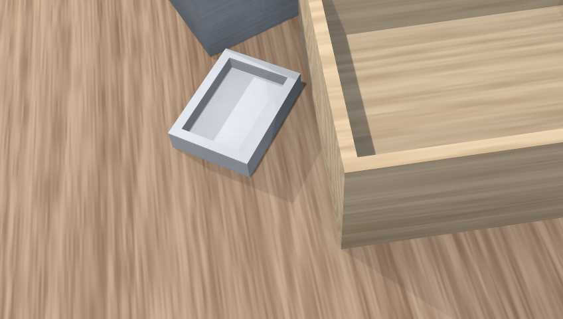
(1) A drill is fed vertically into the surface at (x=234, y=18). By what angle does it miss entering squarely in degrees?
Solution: 90
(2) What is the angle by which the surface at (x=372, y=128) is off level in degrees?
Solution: 0
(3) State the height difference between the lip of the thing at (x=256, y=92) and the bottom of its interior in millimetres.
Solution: 10
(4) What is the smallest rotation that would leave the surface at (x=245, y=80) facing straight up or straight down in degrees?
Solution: 0
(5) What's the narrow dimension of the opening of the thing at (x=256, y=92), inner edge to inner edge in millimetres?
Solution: 45
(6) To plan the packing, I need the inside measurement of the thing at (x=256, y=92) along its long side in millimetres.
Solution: 66
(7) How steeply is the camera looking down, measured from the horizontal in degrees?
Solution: 58
